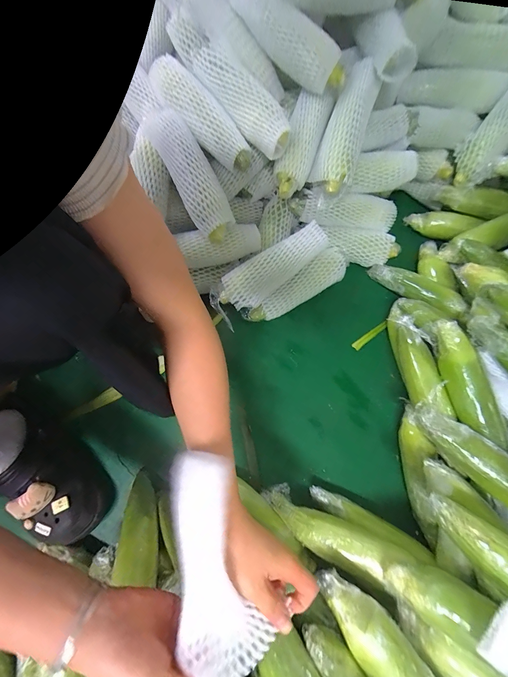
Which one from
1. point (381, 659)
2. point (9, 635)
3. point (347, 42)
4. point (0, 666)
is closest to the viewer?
point (9, 635)

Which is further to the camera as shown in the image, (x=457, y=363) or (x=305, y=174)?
(x=305, y=174)

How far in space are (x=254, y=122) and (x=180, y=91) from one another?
134 mm

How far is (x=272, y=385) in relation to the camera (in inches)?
21.99

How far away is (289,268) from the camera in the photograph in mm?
541

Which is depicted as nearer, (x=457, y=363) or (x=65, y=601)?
(x=65, y=601)

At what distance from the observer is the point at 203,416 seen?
300mm

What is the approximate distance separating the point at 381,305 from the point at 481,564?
448mm

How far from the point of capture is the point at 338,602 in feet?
1.101

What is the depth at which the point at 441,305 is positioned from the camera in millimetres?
537

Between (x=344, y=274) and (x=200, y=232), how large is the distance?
0.313 metres

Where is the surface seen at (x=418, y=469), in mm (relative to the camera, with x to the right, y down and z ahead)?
(276, 219, 482)

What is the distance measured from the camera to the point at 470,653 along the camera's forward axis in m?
0.314

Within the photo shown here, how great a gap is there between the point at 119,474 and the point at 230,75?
0.685 m

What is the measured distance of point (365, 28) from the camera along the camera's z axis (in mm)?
504

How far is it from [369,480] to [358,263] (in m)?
0.440

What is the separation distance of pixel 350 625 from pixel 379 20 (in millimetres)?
862

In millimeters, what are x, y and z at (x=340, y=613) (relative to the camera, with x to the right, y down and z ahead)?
(99, 316, 330)

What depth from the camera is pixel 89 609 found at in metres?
0.245

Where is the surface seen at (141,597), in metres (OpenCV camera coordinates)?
(-0.108, 0.247, 0.274)

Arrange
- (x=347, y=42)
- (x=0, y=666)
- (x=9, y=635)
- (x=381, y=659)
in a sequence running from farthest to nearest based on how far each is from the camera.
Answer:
(x=347, y=42) > (x=0, y=666) > (x=381, y=659) > (x=9, y=635)

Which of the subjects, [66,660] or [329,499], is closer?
[66,660]

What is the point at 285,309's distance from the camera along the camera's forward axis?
578 mm
